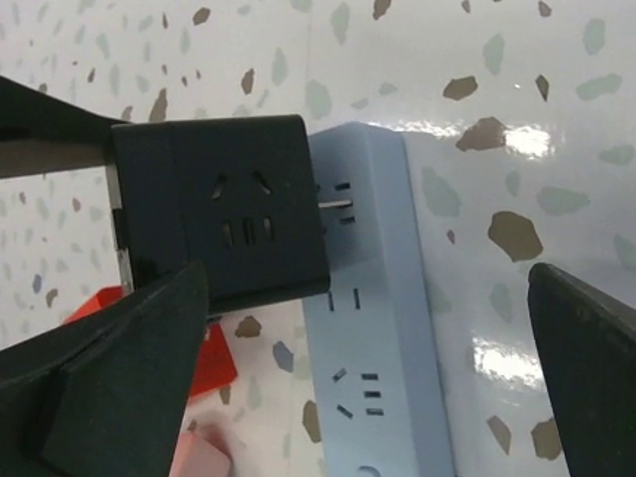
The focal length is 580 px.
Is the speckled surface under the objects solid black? No, the surface is whitish with brown and grey-green speckles.
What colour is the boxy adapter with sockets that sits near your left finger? The adapter is black.
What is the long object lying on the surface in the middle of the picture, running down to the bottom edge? It is a power strip with several sockets.
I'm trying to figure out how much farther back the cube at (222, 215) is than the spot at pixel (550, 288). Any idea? 1.8 inches
